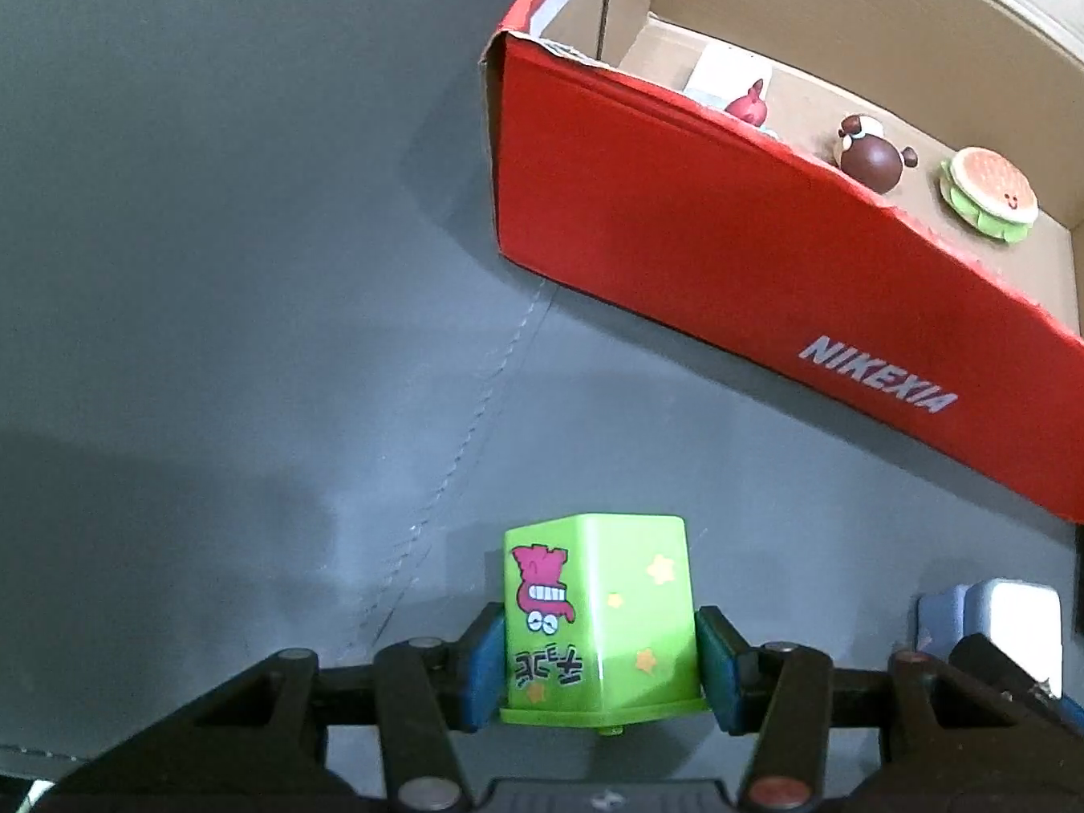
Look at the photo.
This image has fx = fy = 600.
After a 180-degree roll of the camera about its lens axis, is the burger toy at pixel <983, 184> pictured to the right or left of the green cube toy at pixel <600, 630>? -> Left.
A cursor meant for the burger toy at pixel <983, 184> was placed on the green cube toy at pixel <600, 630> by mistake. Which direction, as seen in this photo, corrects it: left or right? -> Right.
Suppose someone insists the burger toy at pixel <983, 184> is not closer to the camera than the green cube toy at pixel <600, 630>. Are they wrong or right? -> Right.
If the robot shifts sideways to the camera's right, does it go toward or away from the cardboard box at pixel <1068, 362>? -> Toward.
